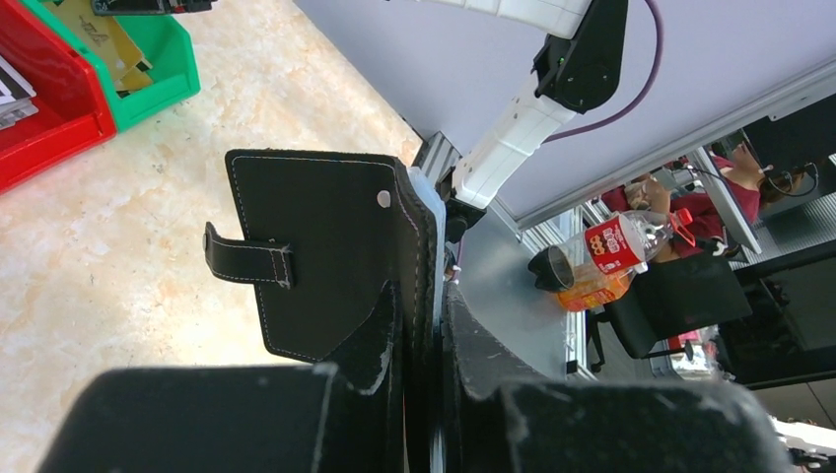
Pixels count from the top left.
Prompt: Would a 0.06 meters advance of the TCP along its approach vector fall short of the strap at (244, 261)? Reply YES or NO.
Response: NO

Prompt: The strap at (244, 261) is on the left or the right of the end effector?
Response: left

